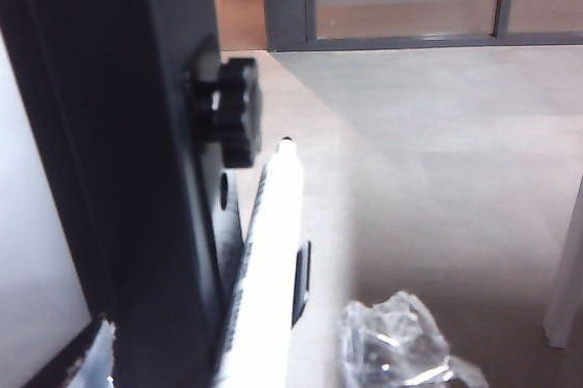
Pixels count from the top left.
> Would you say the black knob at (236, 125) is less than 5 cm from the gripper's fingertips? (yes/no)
yes
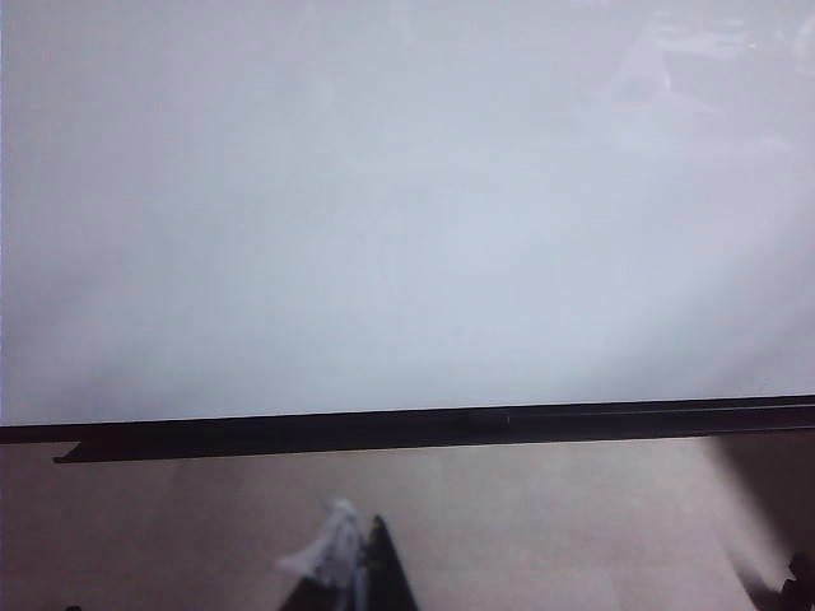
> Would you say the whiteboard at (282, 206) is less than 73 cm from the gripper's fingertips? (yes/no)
yes
